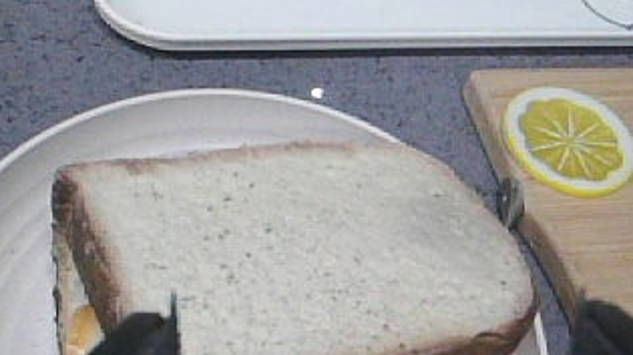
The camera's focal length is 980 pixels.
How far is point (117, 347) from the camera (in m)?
0.10
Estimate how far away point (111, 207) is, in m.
0.30
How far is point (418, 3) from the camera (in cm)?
48.0
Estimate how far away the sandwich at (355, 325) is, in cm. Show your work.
Actual span ≈ 14.6 cm
Endpoints: (61, 353), (535, 308)
Span in the image = √((535 − 61)² + (353 − 308)²) = 476 px
Distance from the camera = focal length × actual span / span in the image = 980 × 14.6 / 476 = 30.1 cm
